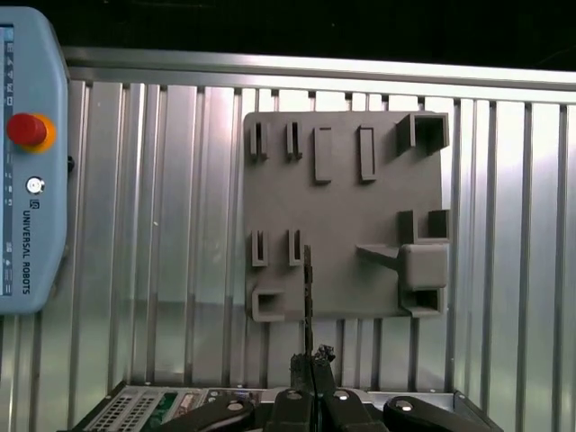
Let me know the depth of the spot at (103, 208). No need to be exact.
37 cm
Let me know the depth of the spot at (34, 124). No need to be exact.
32 cm
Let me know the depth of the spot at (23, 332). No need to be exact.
37 cm
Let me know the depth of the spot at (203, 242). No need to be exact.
37 cm
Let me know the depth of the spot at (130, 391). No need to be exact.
34 cm
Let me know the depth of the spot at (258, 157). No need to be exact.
37 cm
